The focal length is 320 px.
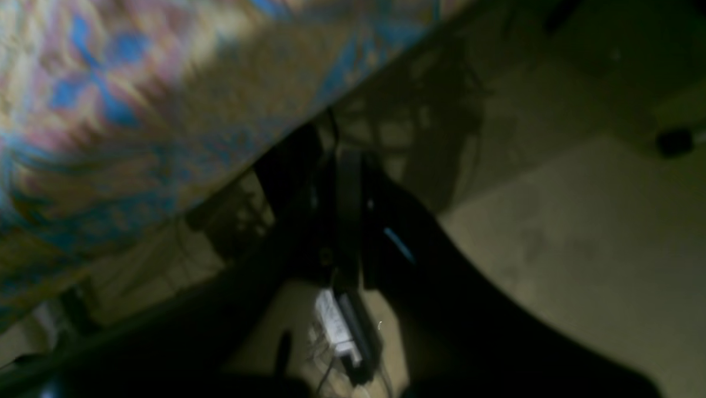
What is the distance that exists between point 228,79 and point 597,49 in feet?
2.701

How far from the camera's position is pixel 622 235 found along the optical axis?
670 millimetres

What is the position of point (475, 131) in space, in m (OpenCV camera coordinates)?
(0.274, -0.150, 0.716)

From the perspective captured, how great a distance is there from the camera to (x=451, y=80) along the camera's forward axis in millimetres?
723

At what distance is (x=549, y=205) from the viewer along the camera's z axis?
0.693m

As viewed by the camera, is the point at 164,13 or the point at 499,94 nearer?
the point at 164,13

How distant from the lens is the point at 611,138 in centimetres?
67.3

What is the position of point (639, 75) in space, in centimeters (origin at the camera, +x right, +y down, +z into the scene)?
(60.1, -26.0, 66.2)

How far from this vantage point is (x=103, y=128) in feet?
0.514

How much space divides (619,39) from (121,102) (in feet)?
2.944

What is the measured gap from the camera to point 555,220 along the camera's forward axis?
0.691m

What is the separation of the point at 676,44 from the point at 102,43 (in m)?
0.966

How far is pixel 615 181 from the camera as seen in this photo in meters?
0.672

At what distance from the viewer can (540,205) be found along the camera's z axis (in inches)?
27.39

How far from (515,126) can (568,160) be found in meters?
0.132

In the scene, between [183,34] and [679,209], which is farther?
[679,209]

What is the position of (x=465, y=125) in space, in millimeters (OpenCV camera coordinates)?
(251, -164, 719)

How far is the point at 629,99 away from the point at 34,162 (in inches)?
36.19

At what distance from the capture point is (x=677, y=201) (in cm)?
65.4

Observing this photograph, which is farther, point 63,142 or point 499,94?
point 499,94

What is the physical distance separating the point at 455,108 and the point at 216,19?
66.0 cm
